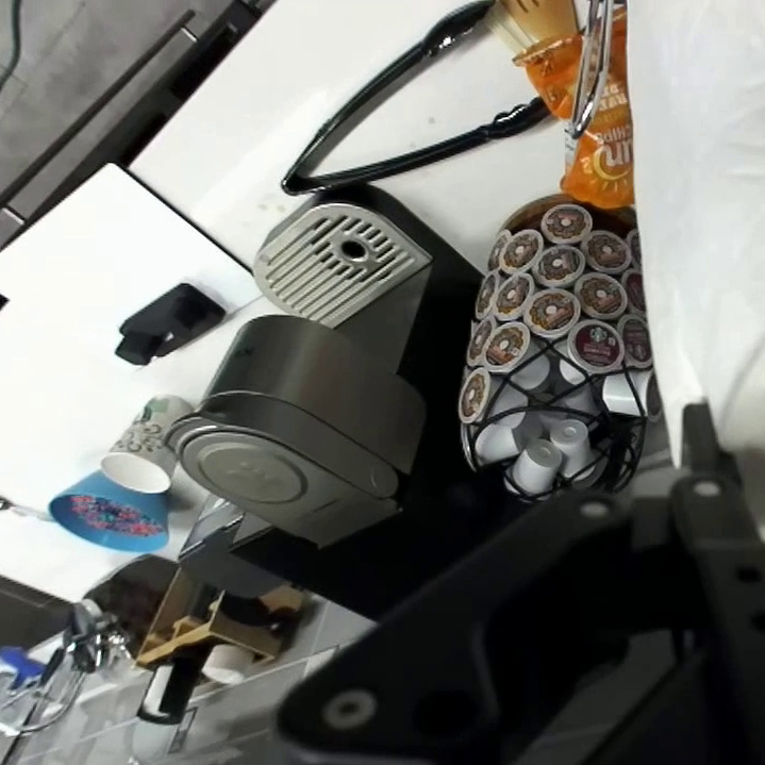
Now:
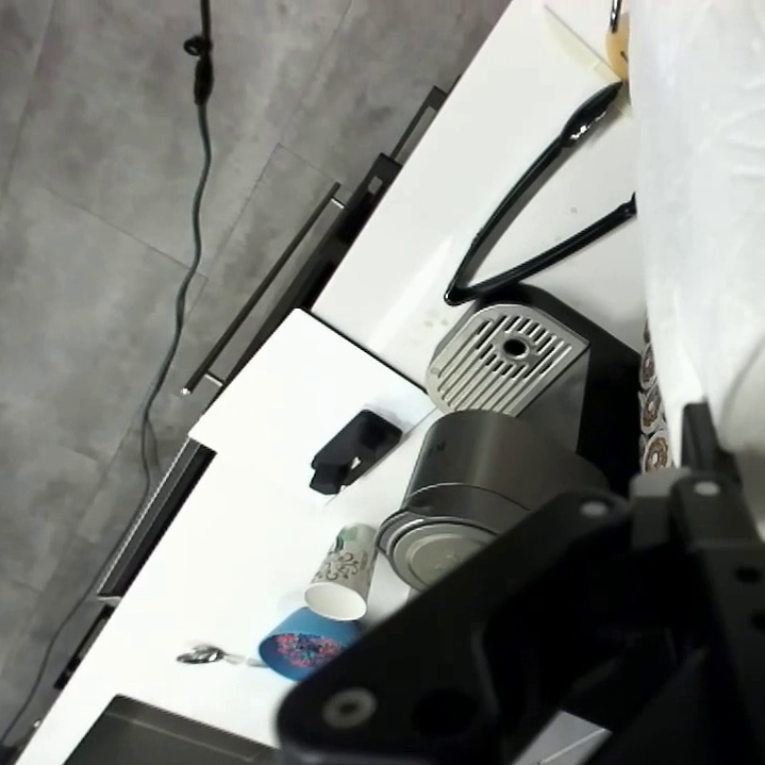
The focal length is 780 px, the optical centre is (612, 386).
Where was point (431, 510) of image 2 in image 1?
[227, 417]
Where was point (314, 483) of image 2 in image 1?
[121, 350]
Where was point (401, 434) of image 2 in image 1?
[224, 314]
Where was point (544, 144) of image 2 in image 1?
[405, 46]
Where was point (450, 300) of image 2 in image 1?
[288, 188]
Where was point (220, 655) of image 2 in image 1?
[6, 505]
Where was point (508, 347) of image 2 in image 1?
[346, 248]
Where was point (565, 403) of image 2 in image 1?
[397, 317]
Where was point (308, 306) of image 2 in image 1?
[126, 163]
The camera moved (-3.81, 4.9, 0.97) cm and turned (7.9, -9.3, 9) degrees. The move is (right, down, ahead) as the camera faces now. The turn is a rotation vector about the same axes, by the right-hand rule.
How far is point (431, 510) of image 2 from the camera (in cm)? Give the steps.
Same point in image 1: (227, 417)
Lens distortion: small
With the camera's turn undone = (227, 417) rotated by (-7.9, 9.3, -9) degrees = (385, 569)
Parallax in y = 569 - 510 = 59 px
Pixels from centre = 569 - 386 = 183 px
Depth = (focal length * move down - pixels from centre * move ahead) / parallax = (780 * 4.9 - 183 * 0.97) / 59 = (3822 - 177.51) / 59 = 3644.49 / 59 = 61.8 cm
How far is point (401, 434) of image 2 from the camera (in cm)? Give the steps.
Same point in image 1: (224, 314)
Lens distortion: small
With the camera's turn undone = (224, 314) rotated by (-7.9, 9.3, -9) degrees = (373, 471)
Parallax in y = 471 - 434 = 37 px
Pixels from centre = 471 - 386 = 85 px
Depth = (focal length * move down - pixels from centre * move ahead) / parallax = (780 * 4.9 - 85 * 0.97) / 37 = (3822 - 82.45) / 37 = 3739.55 / 37 = 101.1 cm
